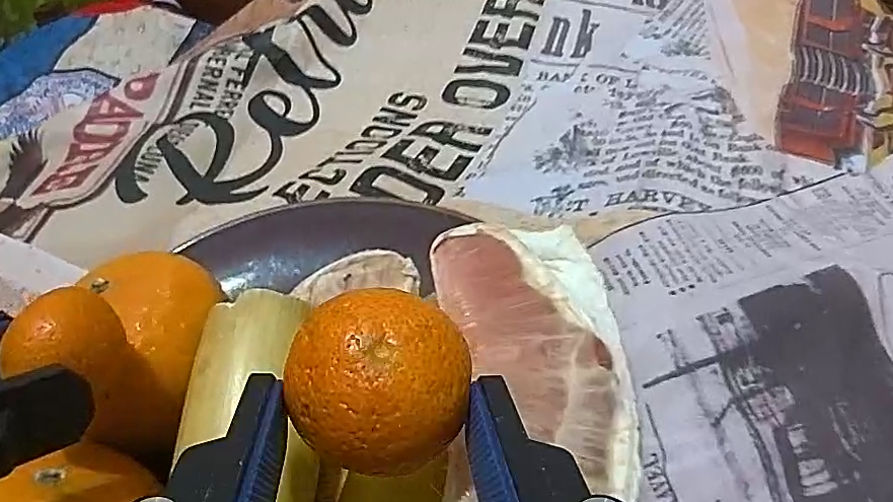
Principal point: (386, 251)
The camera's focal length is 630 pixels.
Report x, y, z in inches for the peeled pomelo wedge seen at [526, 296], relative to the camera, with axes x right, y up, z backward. 1.6, -0.5, -6.3
